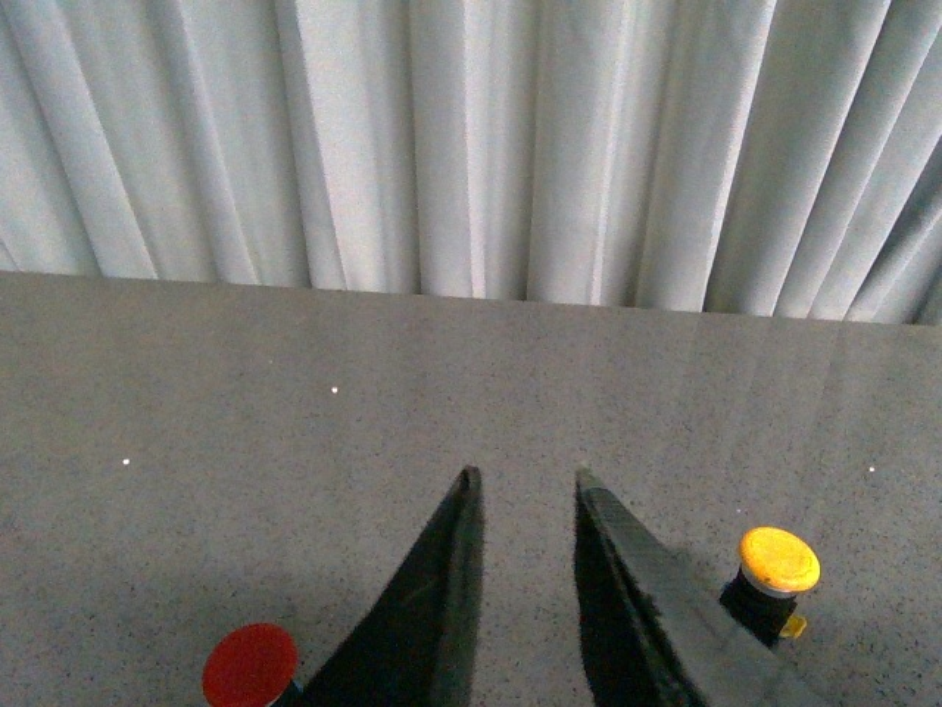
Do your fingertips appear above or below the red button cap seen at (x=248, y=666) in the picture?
above
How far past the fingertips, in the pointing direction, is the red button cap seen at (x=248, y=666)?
63 mm
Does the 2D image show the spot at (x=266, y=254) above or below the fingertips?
above
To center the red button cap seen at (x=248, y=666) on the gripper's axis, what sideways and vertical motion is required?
97 mm left and 151 mm down
